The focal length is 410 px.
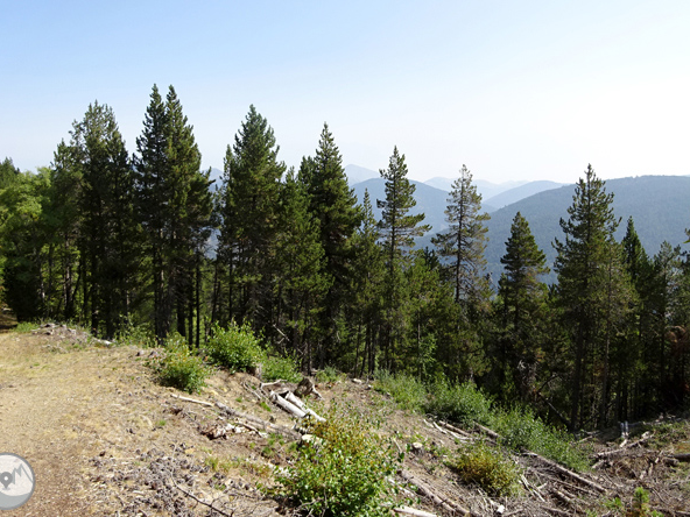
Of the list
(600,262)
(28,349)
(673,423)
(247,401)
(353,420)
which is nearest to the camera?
(353,420)

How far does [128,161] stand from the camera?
82.5 feet

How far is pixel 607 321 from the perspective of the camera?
24.6 metres

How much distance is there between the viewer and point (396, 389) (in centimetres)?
1444

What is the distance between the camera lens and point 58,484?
5.17 meters

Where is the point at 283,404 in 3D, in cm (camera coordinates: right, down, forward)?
(-147, 352, 1002)

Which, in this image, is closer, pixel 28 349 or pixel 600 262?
pixel 28 349

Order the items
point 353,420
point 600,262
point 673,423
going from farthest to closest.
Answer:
point 600,262 → point 673,423 → point 353,420

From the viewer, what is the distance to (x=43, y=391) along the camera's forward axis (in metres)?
8.46

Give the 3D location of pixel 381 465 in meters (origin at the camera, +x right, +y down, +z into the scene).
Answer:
(0.51, 2.84, 5.67)

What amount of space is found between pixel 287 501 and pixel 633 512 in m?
6.42

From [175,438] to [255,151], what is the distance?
1846 cm

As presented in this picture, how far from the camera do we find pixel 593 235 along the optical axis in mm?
24124

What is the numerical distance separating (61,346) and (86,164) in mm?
15236

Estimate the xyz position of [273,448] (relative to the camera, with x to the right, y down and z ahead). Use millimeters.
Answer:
(-1224, 3270, 7140)

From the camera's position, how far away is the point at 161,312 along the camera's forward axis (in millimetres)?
24759

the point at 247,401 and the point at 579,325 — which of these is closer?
the point at 247,401

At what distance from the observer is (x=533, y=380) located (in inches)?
1162

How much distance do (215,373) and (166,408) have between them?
2540 mm

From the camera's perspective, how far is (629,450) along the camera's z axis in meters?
13.8

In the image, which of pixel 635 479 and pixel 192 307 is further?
pixel 192 307

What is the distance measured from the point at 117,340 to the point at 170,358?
698cm

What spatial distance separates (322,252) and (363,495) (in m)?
16.8
